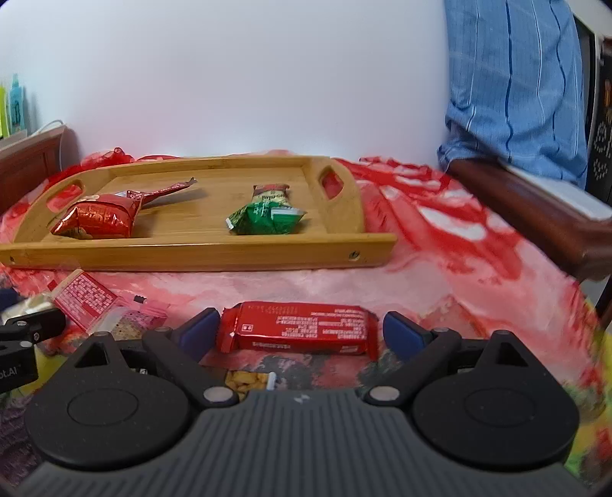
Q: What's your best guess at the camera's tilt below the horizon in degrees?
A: 35
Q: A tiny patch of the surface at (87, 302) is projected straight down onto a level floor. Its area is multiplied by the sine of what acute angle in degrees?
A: 87
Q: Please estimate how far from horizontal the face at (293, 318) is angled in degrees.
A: 4
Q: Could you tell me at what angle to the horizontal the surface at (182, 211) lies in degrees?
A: 3
